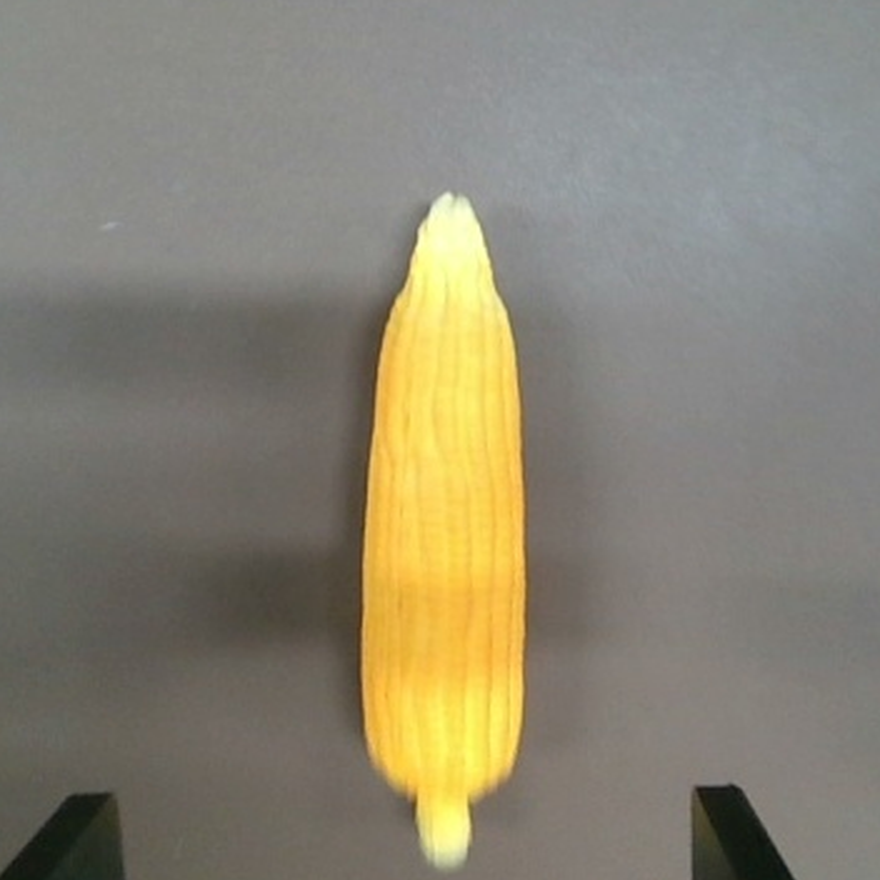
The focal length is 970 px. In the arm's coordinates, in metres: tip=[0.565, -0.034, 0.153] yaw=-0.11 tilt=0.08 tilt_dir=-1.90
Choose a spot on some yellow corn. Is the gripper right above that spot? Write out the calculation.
Yellow corn: at (443, 553)
Spot straight below the gripper: (438, 589)
Gap right in the picture ≈ 0.002 m
Gap up in the picture ≈ 0.010 m
Picture right, in the arm's axes = (cos(yaw), sin(yaw)) = (cos(-0.11), sin(-0.11)) = (0.994, -0.110)
Picture up, in the arm's axes = (-sin(yaw), cos(yaw)) = (0.110, 0.994)
Move = gap right · picture right + gap up · picture up = 0.002 · (0.994, -0.110) + 0.010 · (0.110, 0.994) = (0.003, 0.010) m
Goal = tip + move = (0.565, -0.034) + (0.003, 0.010) = (0.568, -0.024) m
Length of the move = √(0.003² + 0.010²) = 0.010 m
Lined up (within 0.02 m)? 0.010 < 0.02, so yes
